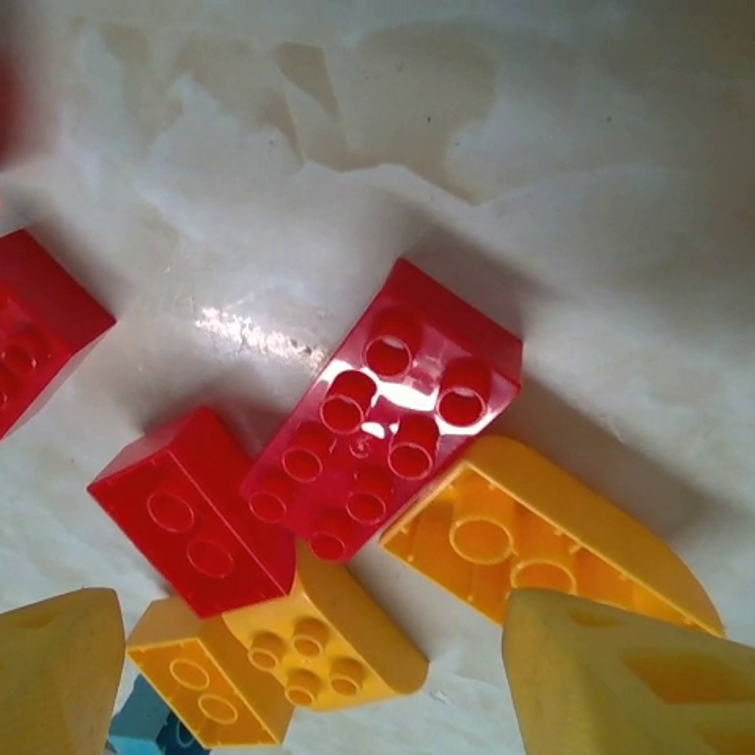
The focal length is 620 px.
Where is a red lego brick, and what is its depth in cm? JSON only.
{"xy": [423, 373], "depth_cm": 11.5}
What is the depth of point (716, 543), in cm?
13.6
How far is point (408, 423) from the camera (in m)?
0.120
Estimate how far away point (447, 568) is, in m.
0.135
